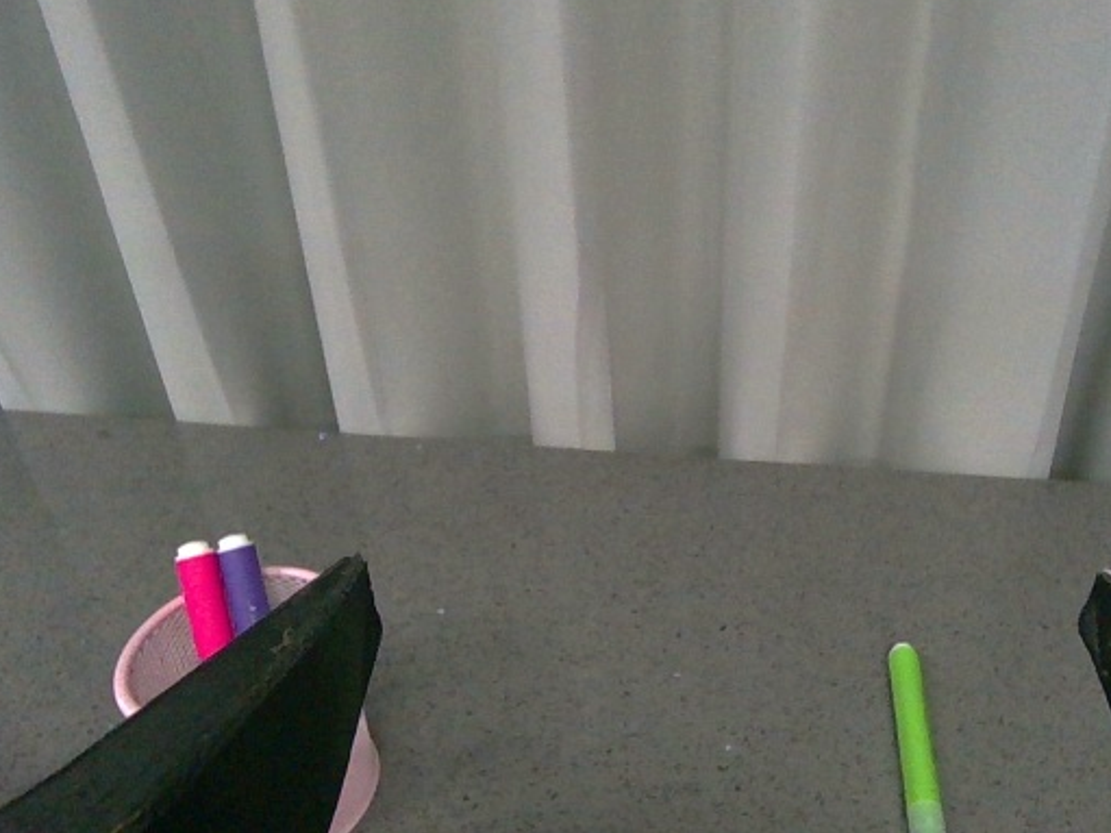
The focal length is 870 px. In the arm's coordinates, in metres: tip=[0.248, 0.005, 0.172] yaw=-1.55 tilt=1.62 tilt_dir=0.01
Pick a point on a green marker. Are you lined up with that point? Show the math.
Green marker: at (916, 762)
Where the gripper would land if it went straight down: below the picture
Offset right in the picture ≈ 0.109 m
Offset up in the picture ≈ 0.199 m
Picture right, in the arm's axes = (cos(yaw), sin(yaw)) = (cos(-1.55), sin(-1.55)) = (0.021, -1.000)
Picture up, in the arm's axes = (-sin(yaw), cos(yaw)) = (1.000, 0.021)
Move = offset right × picture right + offset up × picture up = 0.109 × (0.021, -1.000) + 0.199 × (1.000, 0.021) = (0.201, -0.105) m
Target = tip + move = (0.248, 0.005) + (0.201, -0.105) = (0.449, -0.100) m
Length of the move = √(0.201² + (-0.105)²) = 0.227 m
Lined up (within 0.02 m)? 0.227 ≥ 0.02, so no
